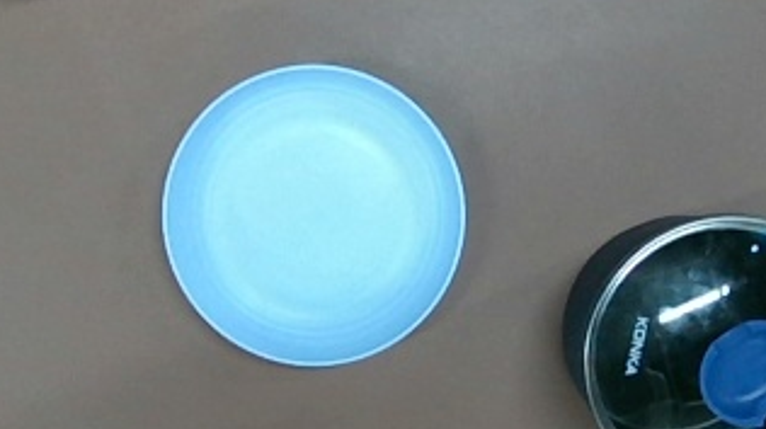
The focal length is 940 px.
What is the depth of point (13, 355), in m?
0.658
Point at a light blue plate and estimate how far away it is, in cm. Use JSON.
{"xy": [313, 212], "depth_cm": 63.8}
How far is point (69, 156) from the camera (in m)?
0.638
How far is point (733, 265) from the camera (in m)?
0.560
